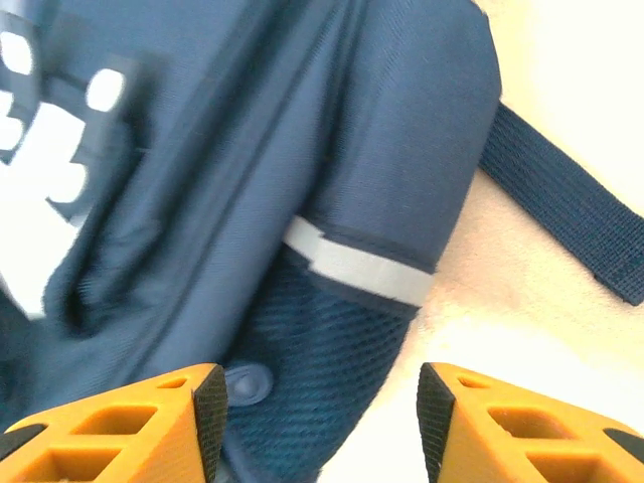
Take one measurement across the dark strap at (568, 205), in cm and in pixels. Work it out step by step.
Actual size ≈ 2.5 cm
Opposite edges: (548, 231), (592, 177)
Size in pixels = √((592 − 548)² + (231 − 177)²) = 70 px
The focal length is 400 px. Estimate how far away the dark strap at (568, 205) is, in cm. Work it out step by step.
Distance from the camera = focal length × actual size ÷ size in pixels = 400 × 2.5 ÷ 70 = 14.3 cm
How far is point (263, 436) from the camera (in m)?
0.123
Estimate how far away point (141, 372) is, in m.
0.120
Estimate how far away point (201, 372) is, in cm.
8.4
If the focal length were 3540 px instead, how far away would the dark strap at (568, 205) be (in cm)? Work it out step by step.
Distance from the camera = focal length × actual size ÷ size in pixels = 3540 × 2.5 ÷ 70 = 126.4 cm
